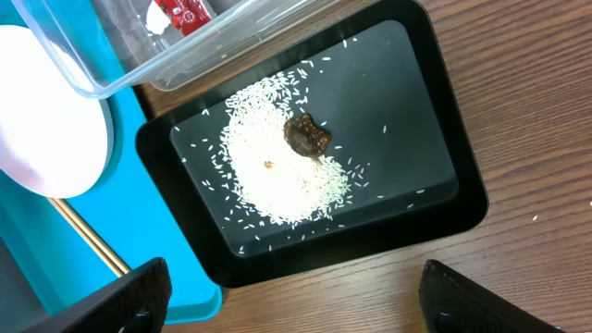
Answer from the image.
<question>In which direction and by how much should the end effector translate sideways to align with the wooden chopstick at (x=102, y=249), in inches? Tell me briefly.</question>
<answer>From here, 9.7 inches left.</answer>
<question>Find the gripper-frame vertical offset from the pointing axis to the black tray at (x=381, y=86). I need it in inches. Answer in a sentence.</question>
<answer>Move 1.0 inches up.</answer>
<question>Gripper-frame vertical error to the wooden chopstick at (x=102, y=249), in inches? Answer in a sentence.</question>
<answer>Go 7.3 inches down.</answer>
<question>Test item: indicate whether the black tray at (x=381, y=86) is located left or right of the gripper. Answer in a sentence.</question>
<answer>I'm going with right.</answer>
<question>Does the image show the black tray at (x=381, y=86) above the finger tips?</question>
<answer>Yes.</answer>
